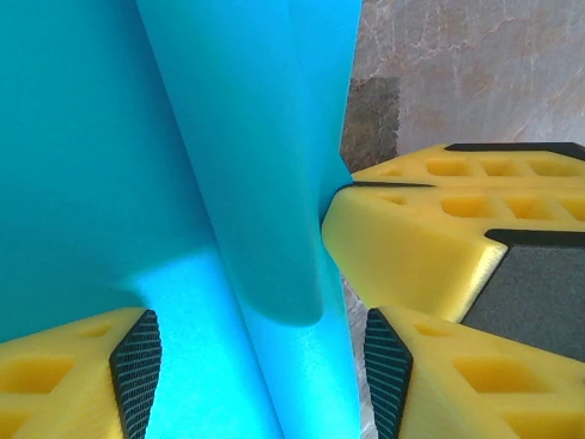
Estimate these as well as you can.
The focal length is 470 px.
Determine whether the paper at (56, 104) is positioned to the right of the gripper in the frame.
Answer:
Nope
